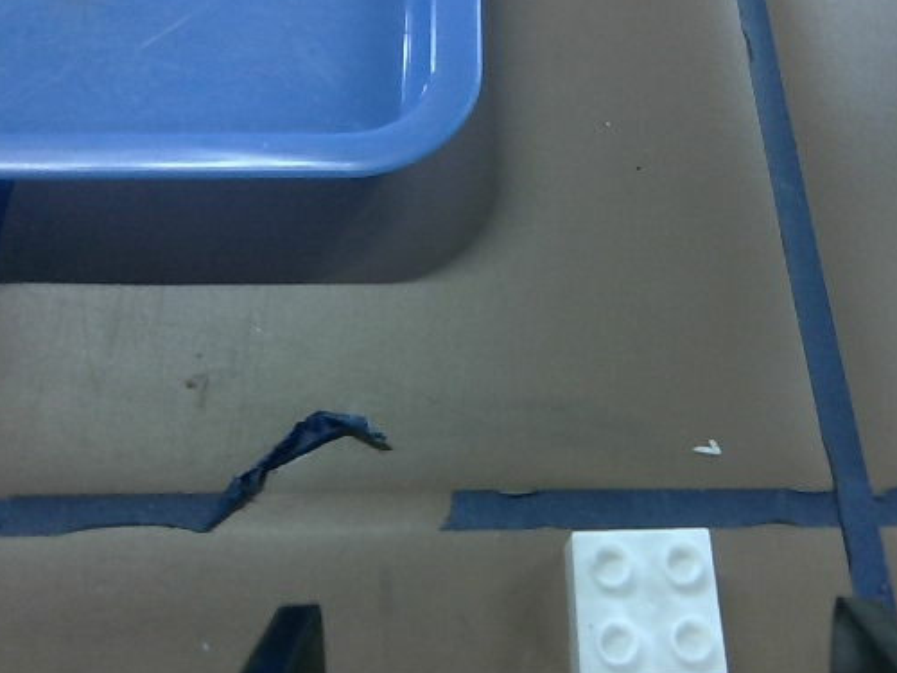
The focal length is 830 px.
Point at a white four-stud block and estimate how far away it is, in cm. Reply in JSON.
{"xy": [641, 585], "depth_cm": 18.1}
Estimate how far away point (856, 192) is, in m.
0.26
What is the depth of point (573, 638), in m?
0.19
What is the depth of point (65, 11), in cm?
27.5
